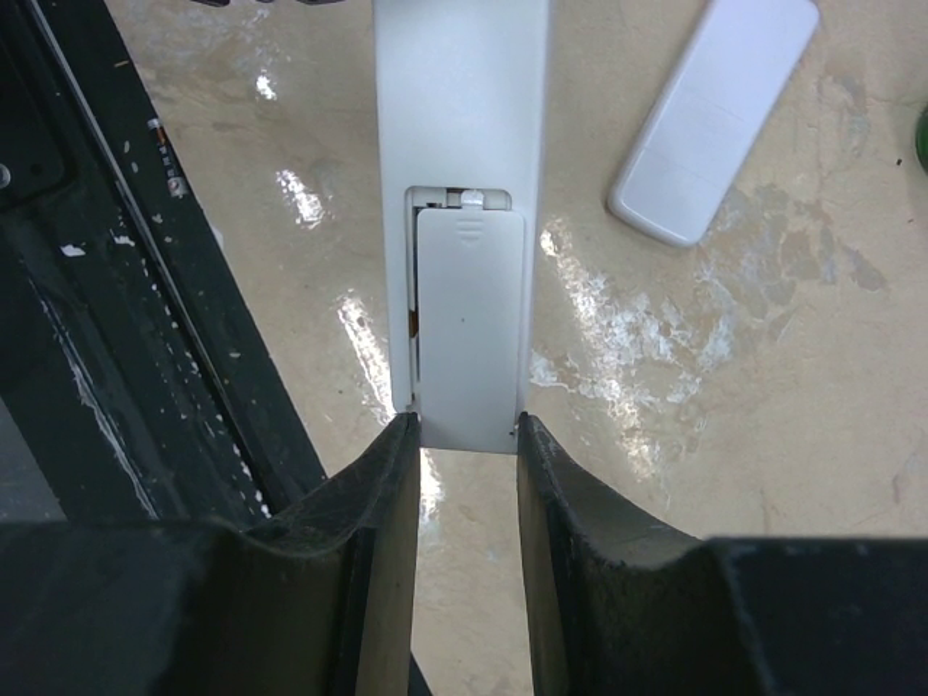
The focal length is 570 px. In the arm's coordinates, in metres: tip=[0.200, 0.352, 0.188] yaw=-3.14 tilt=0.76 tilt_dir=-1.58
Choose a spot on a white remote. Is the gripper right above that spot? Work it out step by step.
White remote: at (743, 54)
Where the gripper would land: (470, 425)
Offset right in the image ≈ 0.136 m
Offset up in the image ≈ 0.153 m
Image right, in the arm's axes = (cos(yaw), sin(yaw)) = (cos(-3.14), sin(-3.14)) = (-1.000, -0.002)
Image up, in the arm's axes = (-sin(yaw), cos(yaw)) = (0.002, -1.000)
Move = offset right × image right + offset up × image up = 0.136 × (-1.000, -0.002) + 0.153 × (0.002, -1.000) = (-0.136, -0.153) m
Target = tip + move = (0.200, 0.352) + (-0.136, -0.153) = (0.064, 0.199) m
Distance to move = √((-0.136)² + (-0.153)²) = 0.205 m
Lined up (within 0.02 m)? 0.205 ≥ 0.02, so no
